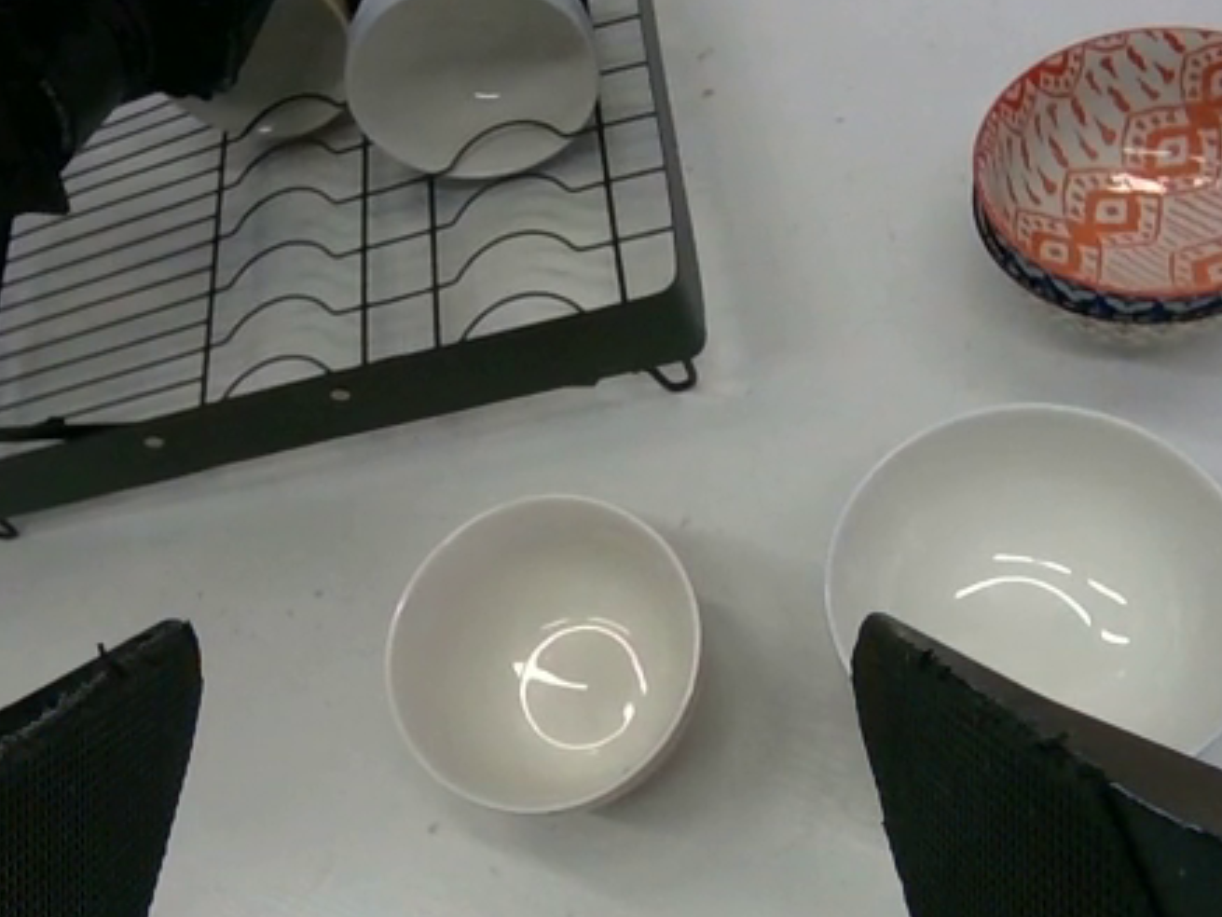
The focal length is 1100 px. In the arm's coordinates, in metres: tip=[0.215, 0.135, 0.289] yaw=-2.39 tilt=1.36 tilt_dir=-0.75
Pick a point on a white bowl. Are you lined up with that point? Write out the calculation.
White bowl: pixel (1047, 538)
Spot straight below the gripper: (803, 881)
Offset right in the image ≈ 0.098 m
Offset up in the image ≈ 0.102 m
Image right, in the arm's axes = (cos(yaw), sin(yaw)) = (cos(-2.39), sin(-2.39)) = (-0.731, -0.683)
Image up, in the arm's axes = (-sin(yaw), cos(yaw)) = (0.683, -0.731)
Move = offset right × image right + offset up × image up = 0.098 × (-0.731, -0.683) + 0.102 × (0.683, -0.731) = (-0.002, -0.141) m
New position = tip + move = (0.215, 0.135) + (-0.002, -0.141) = (0.213, -0.006) m
Distance to move = √((-0.002)² + (-0.141)²) = 0.141 m
Lined up (within 0.02 m)? 0.141 ≥ 0.02, so no
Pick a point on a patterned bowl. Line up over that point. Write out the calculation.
Patterned bowl: pixel (1164, 169)
Spot straight below the gripper: (803, 881)
Offset right in the image ≈ 0.169 m
Offset up in the image ≈ 0.246 m
Image right, in the arm's axes = (cos(yaw), sin(yaw)) = (cos(-2.39), sin(-2.39)) = (-0.731, -0.683)
Image up, in the arm's axes = (-sin(yaw), cos(yaw)) = (0.683, -0.731)
Move = offset right × image right + offset up × image up = 0.169 × (-0.731, -0.683) + 0.246 × (0.683, -0.731) = (0.044, -0.295) m
New position = tip + move = (0.215, 0.135) + (0.044, -0.295) = (0.259, -0.160) m
Distance to move = √(0.044² + (-0.295)²) = 0.298 m
Lined up before moving (within 0.02 m)? 0.298 ≥ 0.02, so no
